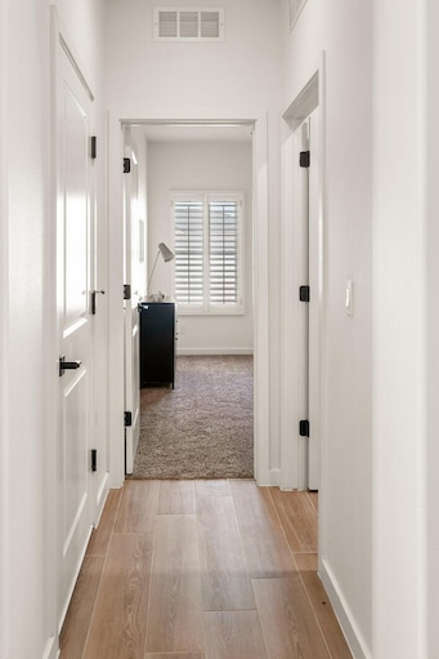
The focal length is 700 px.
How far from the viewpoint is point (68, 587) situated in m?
2.55

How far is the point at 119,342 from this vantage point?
3.68 meters

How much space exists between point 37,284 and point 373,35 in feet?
3.59

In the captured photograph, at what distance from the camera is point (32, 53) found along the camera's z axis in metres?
1.67

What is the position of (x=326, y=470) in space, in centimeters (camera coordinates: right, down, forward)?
(40, 53, 272)

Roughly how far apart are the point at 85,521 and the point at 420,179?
6.92 ft

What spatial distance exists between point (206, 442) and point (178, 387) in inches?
80.9

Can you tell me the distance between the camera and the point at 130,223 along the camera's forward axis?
397 centimetres

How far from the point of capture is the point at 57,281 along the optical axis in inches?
87.6

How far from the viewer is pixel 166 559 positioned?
294cm

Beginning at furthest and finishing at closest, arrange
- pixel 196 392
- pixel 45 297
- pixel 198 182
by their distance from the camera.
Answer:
1. pixel 198 182
2. pixel 196 392
3. pixel 45 297

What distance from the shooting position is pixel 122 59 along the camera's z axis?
11.8ft

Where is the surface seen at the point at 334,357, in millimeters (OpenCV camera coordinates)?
(414, 98, 2559)

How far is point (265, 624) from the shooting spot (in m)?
2.44

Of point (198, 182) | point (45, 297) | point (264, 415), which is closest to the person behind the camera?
point (45, 297)

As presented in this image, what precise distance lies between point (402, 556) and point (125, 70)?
9.34 ft

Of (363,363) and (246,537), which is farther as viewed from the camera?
(246,537)

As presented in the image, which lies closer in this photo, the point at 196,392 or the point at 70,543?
the point at 70,543

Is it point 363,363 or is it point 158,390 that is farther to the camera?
point 158,390

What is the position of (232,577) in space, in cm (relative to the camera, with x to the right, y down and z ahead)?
(5, 95, 279)

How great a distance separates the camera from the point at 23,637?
1.65 m

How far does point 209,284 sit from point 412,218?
288 inches

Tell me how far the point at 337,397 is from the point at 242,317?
6418mm
